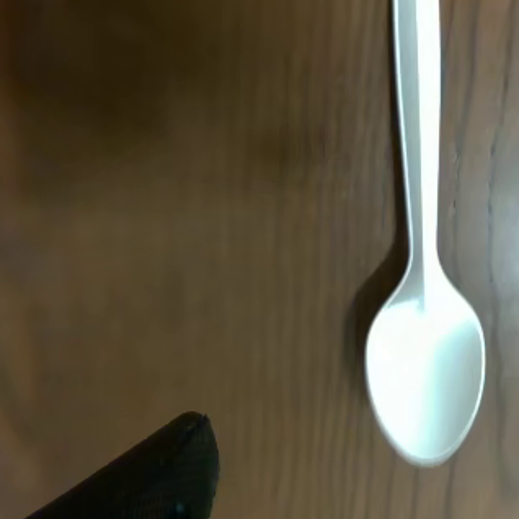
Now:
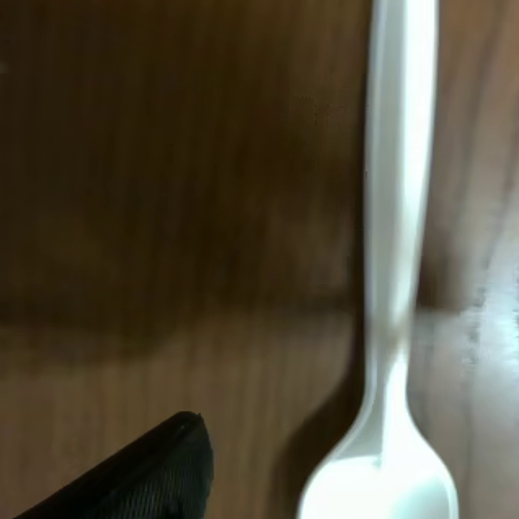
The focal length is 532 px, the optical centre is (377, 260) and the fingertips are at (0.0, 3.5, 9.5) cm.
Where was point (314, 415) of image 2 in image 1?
[372, 277]
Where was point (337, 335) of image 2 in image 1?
[384, 212]
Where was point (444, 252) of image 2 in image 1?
[460, 142]
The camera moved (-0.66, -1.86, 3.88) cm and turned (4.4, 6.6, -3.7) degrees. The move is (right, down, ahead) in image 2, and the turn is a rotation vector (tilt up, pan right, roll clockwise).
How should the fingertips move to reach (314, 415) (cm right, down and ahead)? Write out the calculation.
Match in image 1: (372, 277)
Lens distortion: small
Without the rotation = (372, 277) rotated by (-4.4, -6.6, 3.7) degrees = (308, 316)
Shift in y = 316 - 415 = -99 px
Pixels from centre = 316 - 260 = 56 px
Depth = (focal length * move down - pixels from centre * move ahead) / shift = (532 * (-1.86) - 56 * 3.88) / (-99) = (-989.52 - 217.28) / (-99) = -1206.8 / (-99) = 12.2 cm
Right of the camera = (x - centre x) * depth / focal length = (314 - 377) * 12.2 / 532 = -1.4 cm
Down from the camera = (y - centre y) * depth / focal length = (415 - 260) * 12.2 / 532 = 3.6 cm
From the fingertips = (right, down, depth) - fingertips = (-1.4, 3.6, 12.2) - (0.0, 3.5, 9.5) = (-1.4, 0.1, 2.7) cm
Between the fingers? no
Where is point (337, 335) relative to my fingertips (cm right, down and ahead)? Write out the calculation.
Match in image 1: (384, 212)
Lens distortion: small
Without the rotation = (384, 212) rotated by (-4.4, -6.6, 3.7) degrees = (324, 251)
Shift in y = 251 - 335 = -84 px
Pixels from centre = 251 - 260 = -9 px
Depth = (focal length * move down - pixels from centre * move ahead) / shift = (532 * (-1.86) - (-9) * 3.88) / (-84) = (-989.52 - (-34.92)) / (-84) = -954.6 / (-84) = 11.4 cm
Right of the camera = (x - centre x) * depth / focal length = (337 - 377) * 11.4 / 532 = -0.9 cm
Down from the camera = (y - centre y) * depth / focal length = (335 - 260) * 11.4 / 532 = 1.6 cm
From the fingertips = (right, down, depth) - fingertips = (-0.9, 1.6, 11.4) - (0.0, 3.5, 9.5) = (-0.9, -1.9, 1.9) cm
Between the fingers? no
